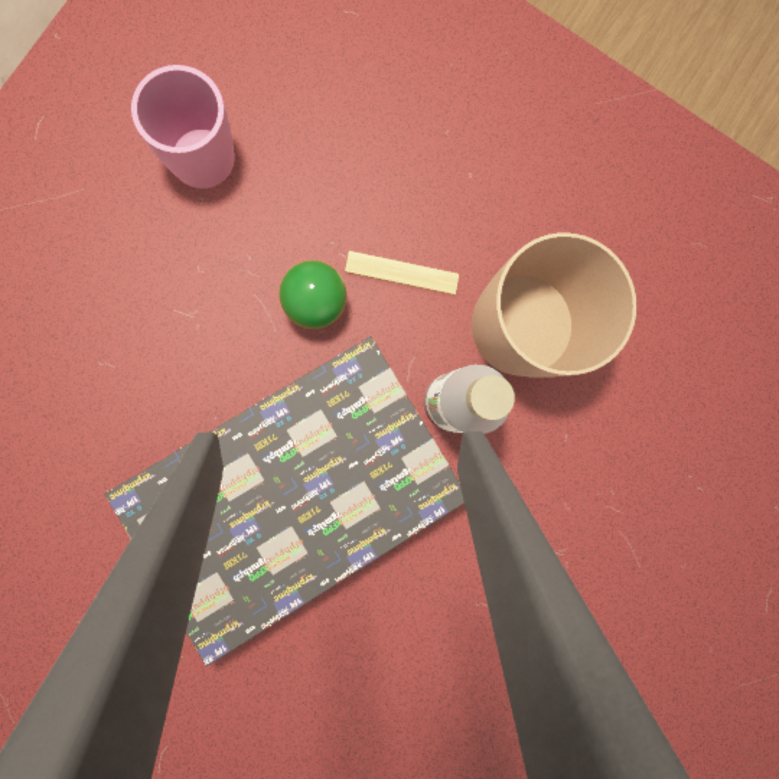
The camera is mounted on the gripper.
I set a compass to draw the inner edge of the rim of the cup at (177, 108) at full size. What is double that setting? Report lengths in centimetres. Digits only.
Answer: 6.0
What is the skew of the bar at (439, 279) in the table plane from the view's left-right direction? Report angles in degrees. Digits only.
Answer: 11
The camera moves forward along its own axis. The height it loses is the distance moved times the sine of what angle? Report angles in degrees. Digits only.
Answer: 83
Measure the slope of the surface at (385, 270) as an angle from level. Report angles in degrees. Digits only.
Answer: 1
